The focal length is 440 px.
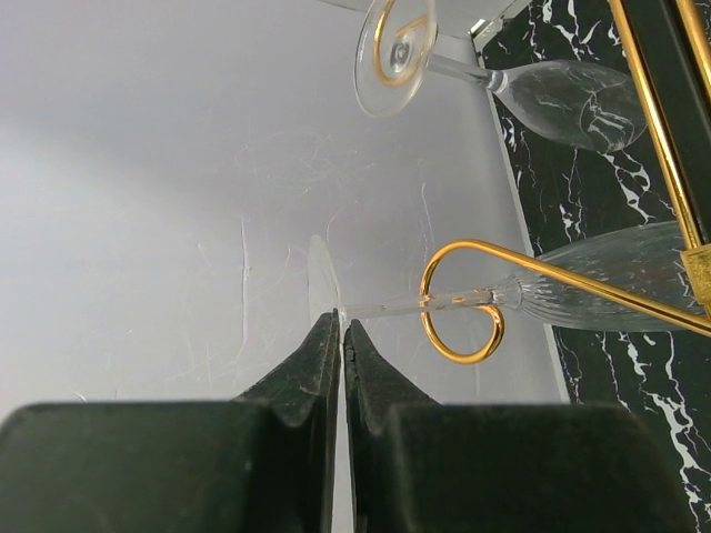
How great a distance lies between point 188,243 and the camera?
1.169 ft

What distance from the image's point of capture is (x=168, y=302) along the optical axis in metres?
0.340

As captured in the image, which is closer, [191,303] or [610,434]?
[610,434]

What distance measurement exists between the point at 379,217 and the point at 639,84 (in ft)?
1.056

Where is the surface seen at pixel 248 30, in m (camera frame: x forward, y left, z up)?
(0.429, 0.099, 0.238)

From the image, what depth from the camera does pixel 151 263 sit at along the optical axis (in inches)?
13.40

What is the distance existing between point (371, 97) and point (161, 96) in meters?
0.225

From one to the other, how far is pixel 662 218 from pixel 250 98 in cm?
38.7

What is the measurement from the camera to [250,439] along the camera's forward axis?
34mm

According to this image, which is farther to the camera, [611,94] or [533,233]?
[533,233]

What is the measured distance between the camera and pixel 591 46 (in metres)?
0.424

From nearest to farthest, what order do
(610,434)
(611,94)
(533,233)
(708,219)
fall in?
(610,434) < (708,219) < (611,94) < (533,233)

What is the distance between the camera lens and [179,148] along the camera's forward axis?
37.0 cm

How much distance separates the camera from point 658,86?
0.425ft

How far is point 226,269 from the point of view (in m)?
0.366

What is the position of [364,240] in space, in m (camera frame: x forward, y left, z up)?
(0.436, -0.018, 0.029)

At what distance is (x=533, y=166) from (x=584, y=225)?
93 millimetres
